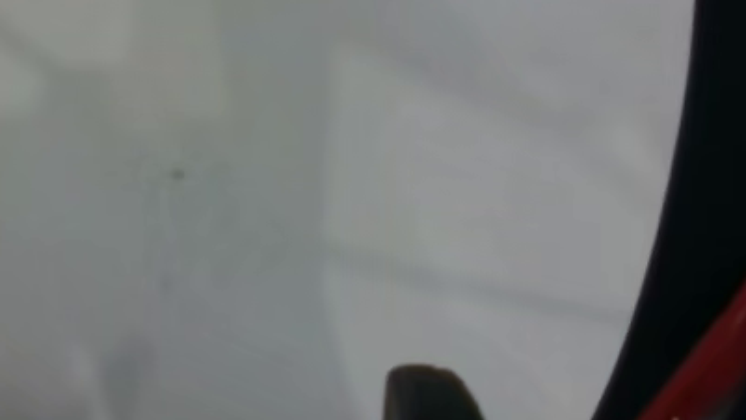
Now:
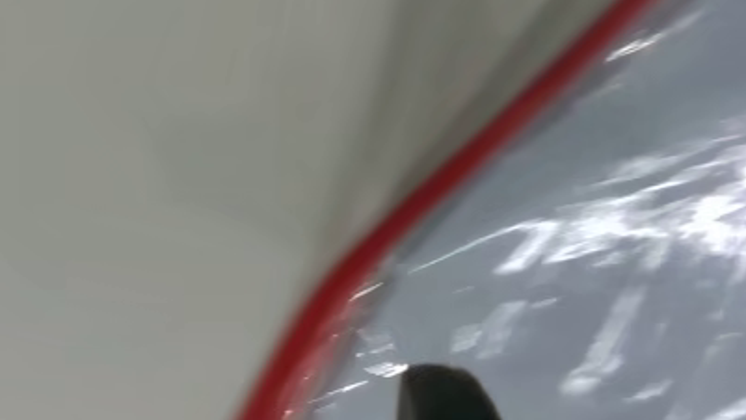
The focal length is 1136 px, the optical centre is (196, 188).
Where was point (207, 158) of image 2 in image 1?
out of view
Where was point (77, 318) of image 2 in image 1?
out of view
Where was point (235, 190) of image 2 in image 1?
out of view
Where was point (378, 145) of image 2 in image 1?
out of view
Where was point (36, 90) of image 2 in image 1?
out of view
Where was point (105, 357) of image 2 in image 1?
out of view
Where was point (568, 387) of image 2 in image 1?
out of view
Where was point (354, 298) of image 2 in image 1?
out of view
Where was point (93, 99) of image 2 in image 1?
out of view
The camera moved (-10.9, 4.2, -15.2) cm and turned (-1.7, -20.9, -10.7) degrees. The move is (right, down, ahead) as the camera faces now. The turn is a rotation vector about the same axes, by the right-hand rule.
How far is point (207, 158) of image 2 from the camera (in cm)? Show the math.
In image 1: out of view, so can't triangulate
Depth by eye ~ 35.3 cm
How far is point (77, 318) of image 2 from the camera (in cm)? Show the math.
In image 1: out of view, so can't triangulate
Depth by eye ~ 33.3 cm
